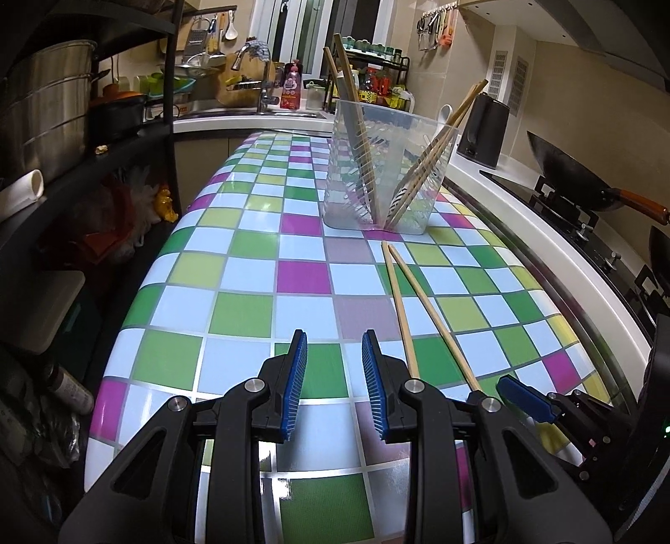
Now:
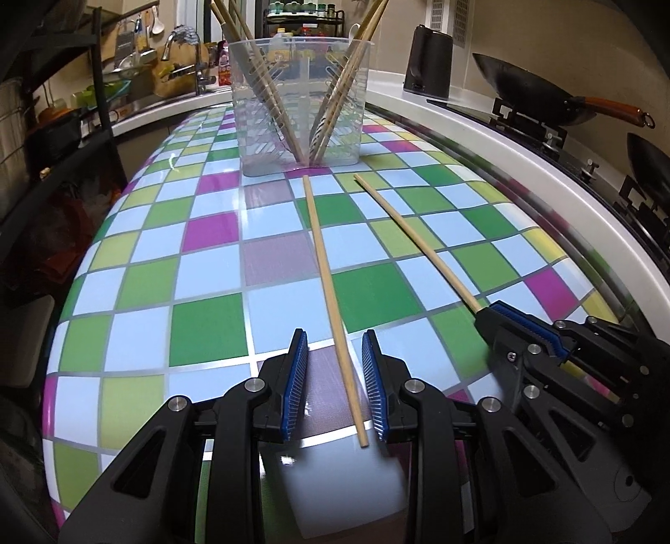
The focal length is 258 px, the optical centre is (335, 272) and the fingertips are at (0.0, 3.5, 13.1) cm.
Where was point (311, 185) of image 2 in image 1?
[389, 252]
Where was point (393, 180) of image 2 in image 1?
[452, 257]
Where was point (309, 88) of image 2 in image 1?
[394, 153]
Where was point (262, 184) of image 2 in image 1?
[344, 239]
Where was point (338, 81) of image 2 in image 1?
[425, 158]
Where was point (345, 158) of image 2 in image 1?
[414, 228]
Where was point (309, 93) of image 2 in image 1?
[393, 157]
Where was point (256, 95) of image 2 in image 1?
[355, 157]
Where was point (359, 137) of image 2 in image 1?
[425, 206]
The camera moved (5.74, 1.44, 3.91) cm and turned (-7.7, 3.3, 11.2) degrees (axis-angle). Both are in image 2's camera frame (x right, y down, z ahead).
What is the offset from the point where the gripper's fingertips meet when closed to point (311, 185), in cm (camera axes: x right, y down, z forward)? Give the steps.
Same point in image 1: (389, 252)
Lens distortion: small
Without the rotation = (389, 252) rotated by (7.7, -3.3, -11.2) degrees = (366, 208)
Shift in x = 366 - 311 = 55 px
Pixels from centre = 366 - 335 = 31 px
Depth = (focal length × move right - pixels from centre × move ahead) / shift = (258 × 5.74 - 31 × 3.91) / 55 = (1480.92 - 121.21) / 55 = 1359.71 / 55 = 24.7 cm
Right of the camera ≈ -2.4 cm
Down from the camera ≈ -8.7 cm
From the fingertips = (right, down, depth) - fingertips = (-2.4, -8.7, 24.7) - (0.0, 3.5, 13.1) = (-2.4, -12.2, 11.6) cm
Would closing now pinch that exact spot? no
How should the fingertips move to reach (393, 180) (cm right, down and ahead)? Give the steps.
Same point in image 1: (452, 257)
Lens distortion: too large to triangulate
Depth ≈ 26.4 cm
Right of the camera ≈ 6.3 cm
Down from the camera ≈ -10.0 cm
From the fingertips = (right, down, depth) - fingertips = (6.3, -10.0, 26.4) - (0.0, 3.5, 13.1) = (6.3, -13.5, 13.3) cm
Would closing now pinch that exact spot? no
